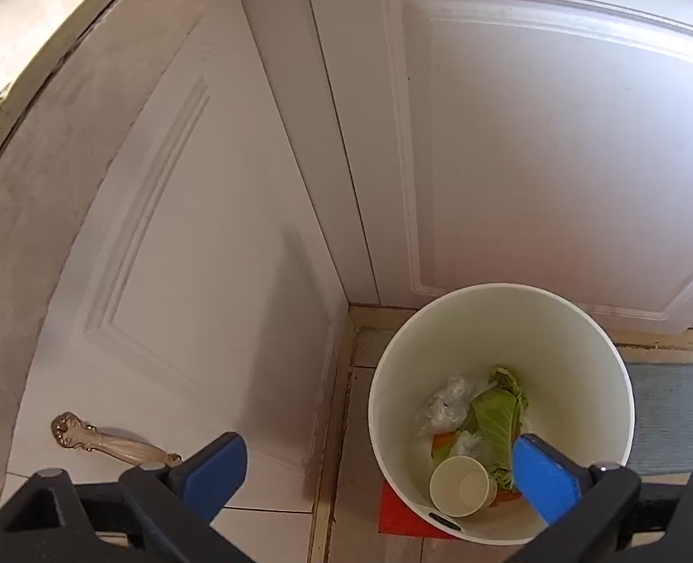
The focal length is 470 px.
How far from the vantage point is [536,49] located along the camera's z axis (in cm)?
34.1

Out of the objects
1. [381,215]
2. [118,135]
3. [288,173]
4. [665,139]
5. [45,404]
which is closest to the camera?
[118,135]

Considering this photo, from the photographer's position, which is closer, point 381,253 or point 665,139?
point 665,139

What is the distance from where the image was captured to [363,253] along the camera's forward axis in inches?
28.04

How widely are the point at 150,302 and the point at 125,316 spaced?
28 millimetres

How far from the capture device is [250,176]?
43.0 cm

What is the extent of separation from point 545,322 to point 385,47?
0.309 m

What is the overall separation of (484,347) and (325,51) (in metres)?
0.374

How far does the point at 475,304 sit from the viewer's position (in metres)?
0.454

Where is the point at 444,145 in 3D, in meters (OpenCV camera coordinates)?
(0.101, -0.145, 0.479)

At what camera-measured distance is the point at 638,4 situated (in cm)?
26.6

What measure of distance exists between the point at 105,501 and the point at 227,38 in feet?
1.180

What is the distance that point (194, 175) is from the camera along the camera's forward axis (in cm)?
33.4

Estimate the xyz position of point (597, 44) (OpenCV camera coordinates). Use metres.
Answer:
(0.200, -0.203, 0.315)

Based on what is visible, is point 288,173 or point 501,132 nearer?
point 501,132

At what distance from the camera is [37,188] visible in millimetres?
123

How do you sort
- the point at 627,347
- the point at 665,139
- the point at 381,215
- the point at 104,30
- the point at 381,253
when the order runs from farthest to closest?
the point at 627,347, the point at 381,253, the point at 381,215, the point at 665,139, the point at 104,30

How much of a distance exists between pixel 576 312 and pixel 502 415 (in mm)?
213

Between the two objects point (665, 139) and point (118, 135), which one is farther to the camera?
point (665, 139)

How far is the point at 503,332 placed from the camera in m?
0.503

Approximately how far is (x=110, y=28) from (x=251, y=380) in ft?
1.209

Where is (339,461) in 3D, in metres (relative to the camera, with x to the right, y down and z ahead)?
(-0.015, 0.311, 0.781)

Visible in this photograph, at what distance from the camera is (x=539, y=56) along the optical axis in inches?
13.65
